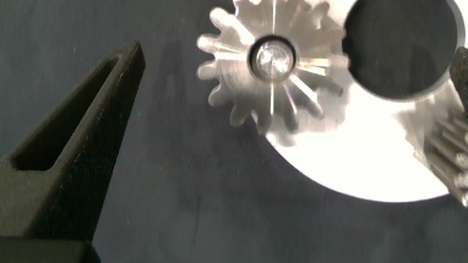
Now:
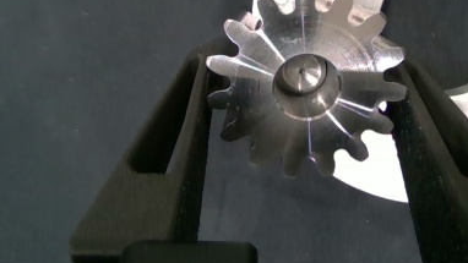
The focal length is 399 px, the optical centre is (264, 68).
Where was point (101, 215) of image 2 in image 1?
on the gripper
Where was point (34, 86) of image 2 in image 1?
[27, 115]
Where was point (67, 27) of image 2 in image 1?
[58, 62]
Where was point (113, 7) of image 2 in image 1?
[99, 44]
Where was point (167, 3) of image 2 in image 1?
[146, 39]
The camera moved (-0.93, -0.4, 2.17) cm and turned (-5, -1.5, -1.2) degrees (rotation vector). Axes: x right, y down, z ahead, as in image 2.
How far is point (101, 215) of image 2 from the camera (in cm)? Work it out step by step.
Same point in image 1: it moves with the camera, so can't triangulate
Estimated depth ≈ 6.8 cm
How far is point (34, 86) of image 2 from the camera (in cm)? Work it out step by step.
Same point in image 1: (27, 115)
Lens distortion: small
Without the rotation = (27, 115) rotated by (5, 1.5, 1.2) degrees = (42, 75)
Shift in y = 75 − 86 = -11 px
Pixels from centre = 75 − 68 = 7 px
Depth = (focal length × move down − pixels from centre × move ahead) ÷ shift = (399 × (-0.4) − 7 × 2.17) ÷ (-11) = (-159.6 − 15.19) ÷ (-11) = -174.79 ÷ (-11) = 15.9 cm
